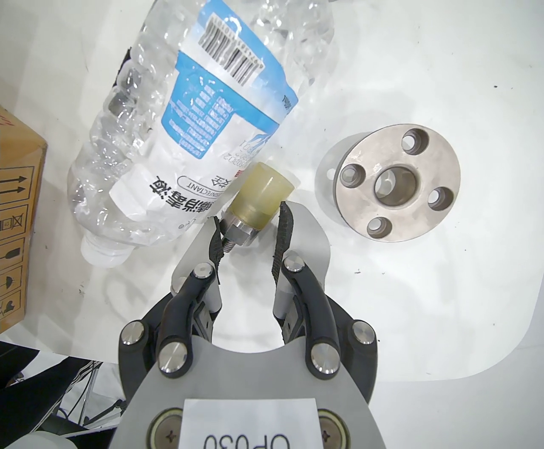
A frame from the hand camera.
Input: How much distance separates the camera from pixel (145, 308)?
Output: 18.6 cm or so.
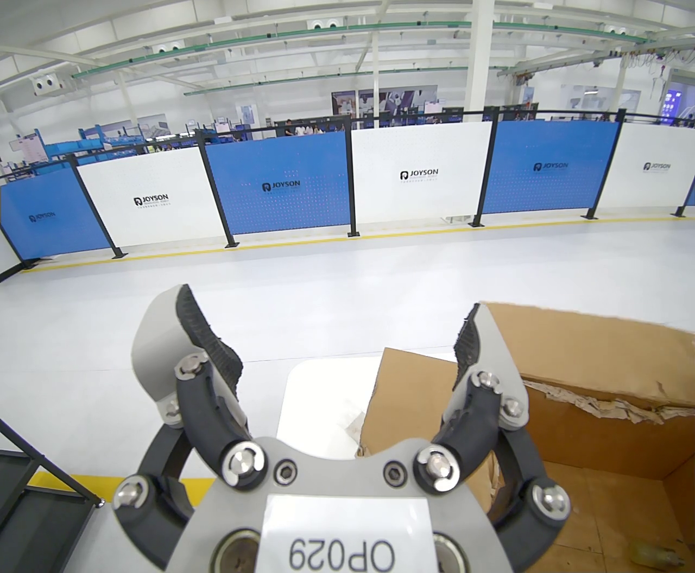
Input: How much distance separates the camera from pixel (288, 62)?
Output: 698.6 cm or so.
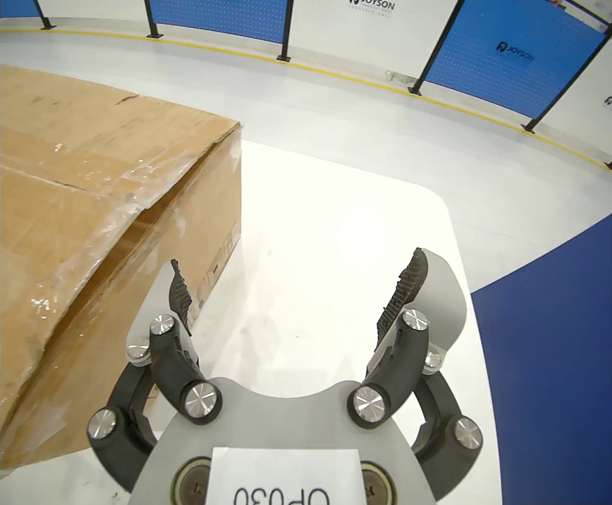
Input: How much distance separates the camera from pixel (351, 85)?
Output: 228.7 cm or so.
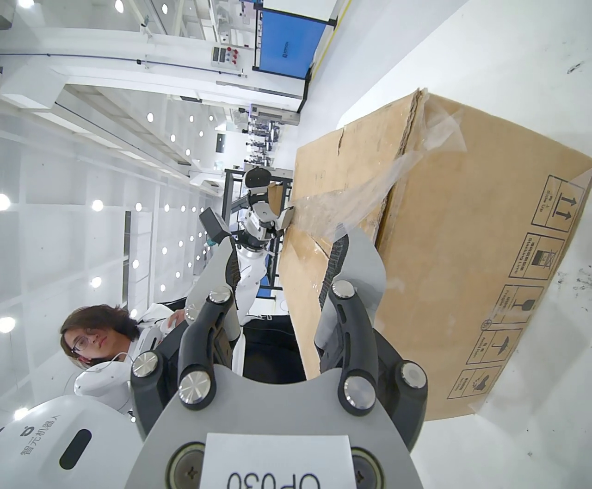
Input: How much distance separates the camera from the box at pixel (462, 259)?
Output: 13.9 cm or so.
